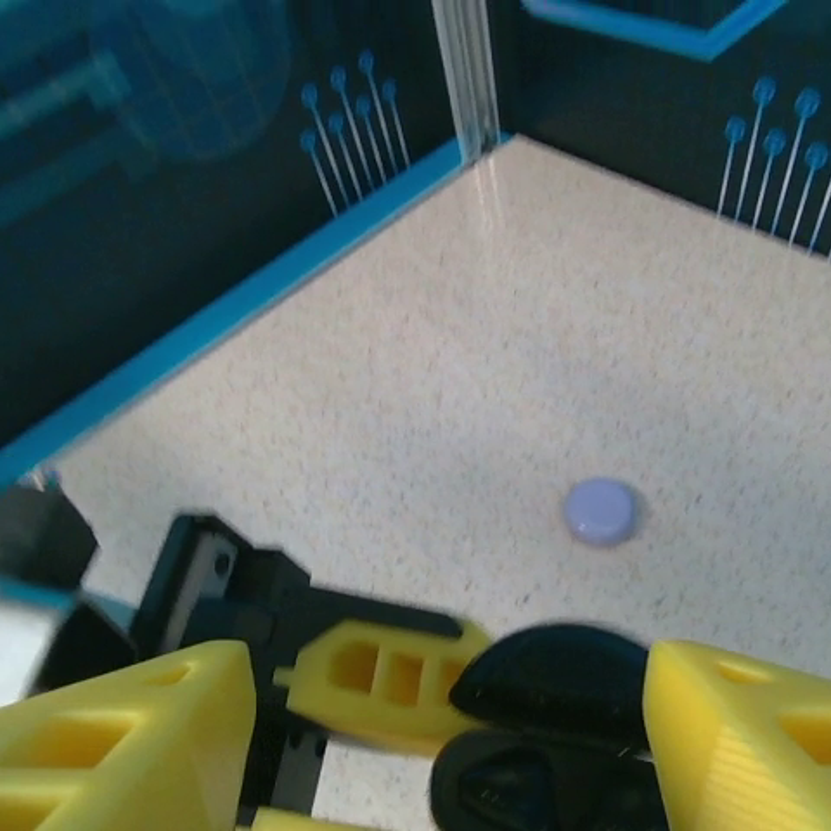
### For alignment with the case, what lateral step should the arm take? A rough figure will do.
2 centimetres right.

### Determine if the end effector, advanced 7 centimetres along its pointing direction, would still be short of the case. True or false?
False.

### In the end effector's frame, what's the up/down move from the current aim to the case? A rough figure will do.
3 centimetres down.

